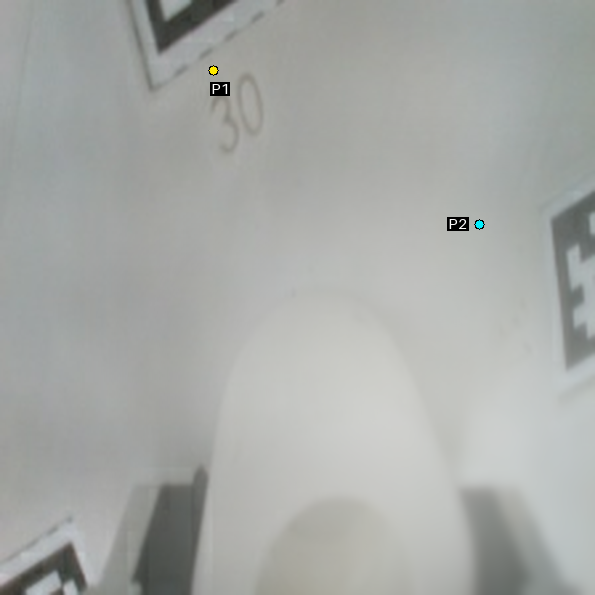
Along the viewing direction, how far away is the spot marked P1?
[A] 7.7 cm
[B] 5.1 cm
[A] 7.7 cm
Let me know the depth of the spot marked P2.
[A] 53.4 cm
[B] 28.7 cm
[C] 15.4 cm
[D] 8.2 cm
[D] 8.2 cm
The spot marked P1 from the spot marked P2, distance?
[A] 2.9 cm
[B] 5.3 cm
[B] 5.3 cm
